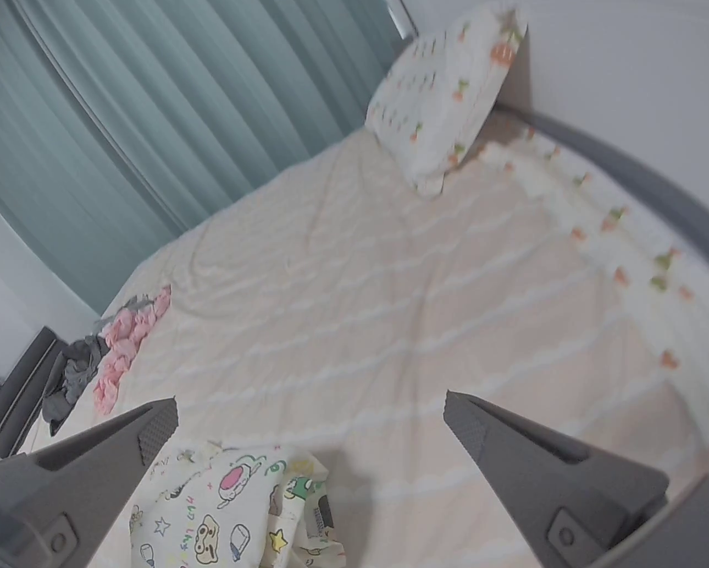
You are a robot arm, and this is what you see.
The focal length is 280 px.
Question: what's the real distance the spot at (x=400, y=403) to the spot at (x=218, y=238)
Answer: about 38.0 in

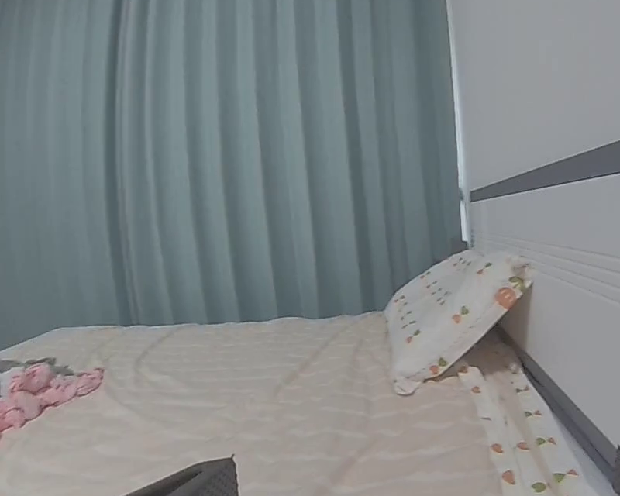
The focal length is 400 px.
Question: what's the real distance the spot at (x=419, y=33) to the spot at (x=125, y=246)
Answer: about 70.4 in

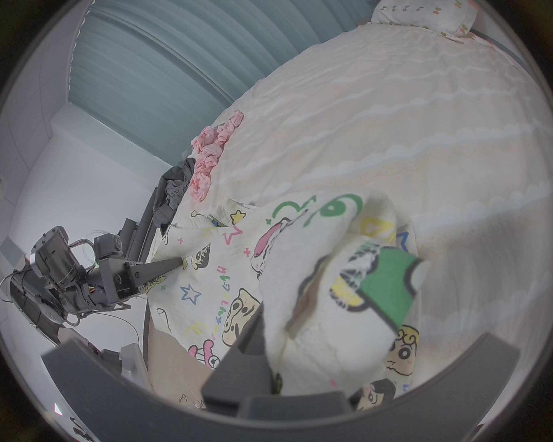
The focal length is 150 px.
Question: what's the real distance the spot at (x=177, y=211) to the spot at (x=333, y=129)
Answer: about 25.2 in

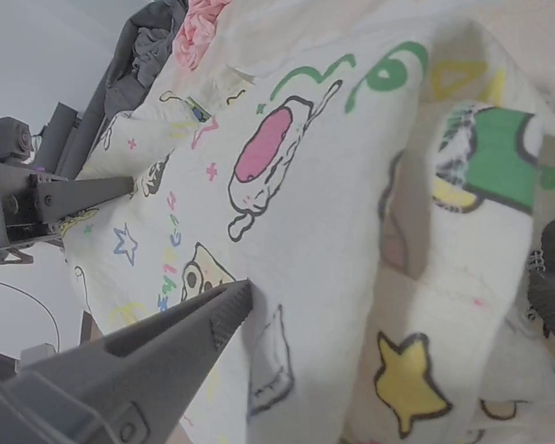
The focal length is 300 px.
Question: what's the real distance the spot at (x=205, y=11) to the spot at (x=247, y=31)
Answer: about 9.4 in

